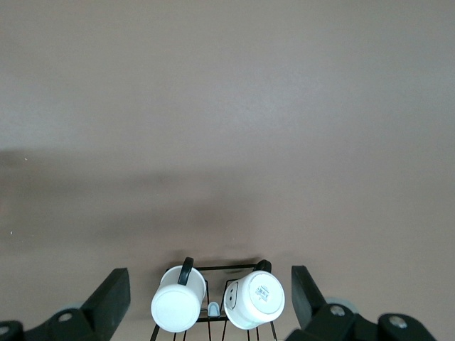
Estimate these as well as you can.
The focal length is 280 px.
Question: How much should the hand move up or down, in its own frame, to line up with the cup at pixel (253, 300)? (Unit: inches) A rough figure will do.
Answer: 8 down

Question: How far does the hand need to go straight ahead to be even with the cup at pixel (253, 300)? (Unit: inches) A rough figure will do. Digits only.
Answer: 11

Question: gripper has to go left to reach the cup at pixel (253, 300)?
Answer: no

